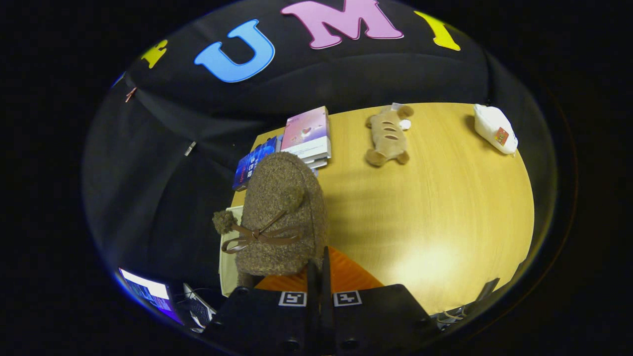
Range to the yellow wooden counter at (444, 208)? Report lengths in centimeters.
29.8 cm
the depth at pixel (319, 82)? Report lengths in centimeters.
55.7 cm
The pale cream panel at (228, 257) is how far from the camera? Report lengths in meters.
0.310 m
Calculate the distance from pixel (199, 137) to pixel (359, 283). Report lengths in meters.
1.162 m
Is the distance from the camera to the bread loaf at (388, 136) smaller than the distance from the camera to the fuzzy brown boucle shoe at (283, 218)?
no
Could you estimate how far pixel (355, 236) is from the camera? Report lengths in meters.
0.378 m
